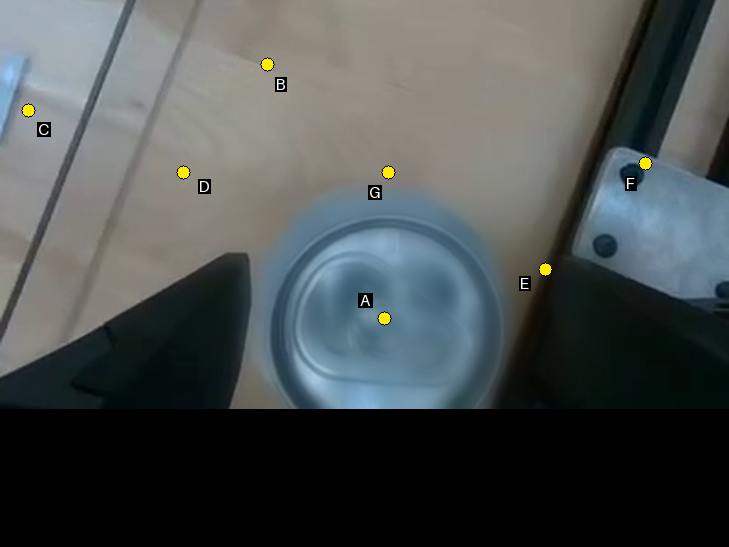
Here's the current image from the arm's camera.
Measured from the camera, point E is 0.26 m away.
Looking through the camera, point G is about 0.26 m away.
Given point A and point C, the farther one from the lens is point C.
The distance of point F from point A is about 0.16 m.
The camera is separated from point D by 0.25 m.
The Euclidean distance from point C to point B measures 0.10 m.
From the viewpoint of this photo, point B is 0.25 m away.
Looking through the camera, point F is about 0.24 m away.
